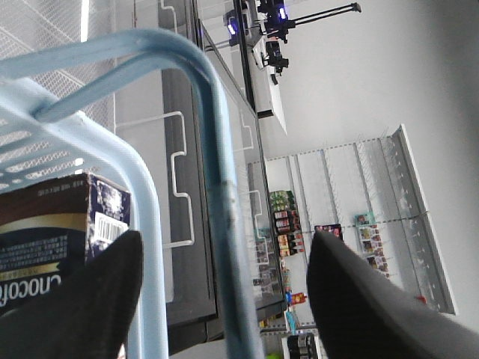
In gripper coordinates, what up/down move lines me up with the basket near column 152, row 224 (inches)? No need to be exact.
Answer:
down by 3
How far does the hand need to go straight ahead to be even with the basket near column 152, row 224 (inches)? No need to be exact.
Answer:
6
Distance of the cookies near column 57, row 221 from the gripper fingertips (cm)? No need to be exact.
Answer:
13
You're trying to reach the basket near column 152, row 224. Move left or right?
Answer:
left
